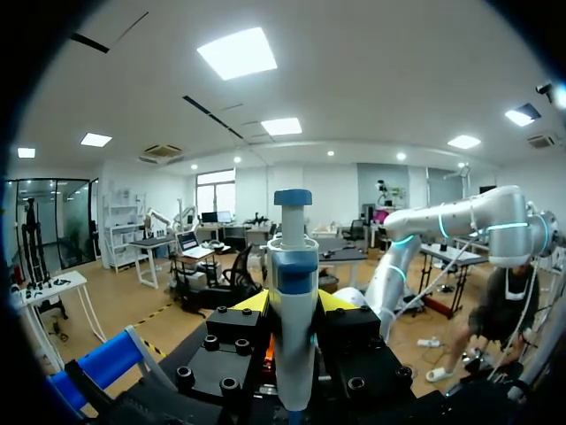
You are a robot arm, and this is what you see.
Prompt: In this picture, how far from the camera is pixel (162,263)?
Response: 11.8 ft, roughly.

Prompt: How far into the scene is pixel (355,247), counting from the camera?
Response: Maybe 7.3 ft.

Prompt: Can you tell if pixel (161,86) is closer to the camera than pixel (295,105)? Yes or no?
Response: yes

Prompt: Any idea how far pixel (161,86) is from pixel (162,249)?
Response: It's about 13.4 ft.

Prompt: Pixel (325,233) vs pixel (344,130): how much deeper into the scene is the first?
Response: I'd say 1.8 ft.

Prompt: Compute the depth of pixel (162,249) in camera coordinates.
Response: Roughly 13.3 ft.

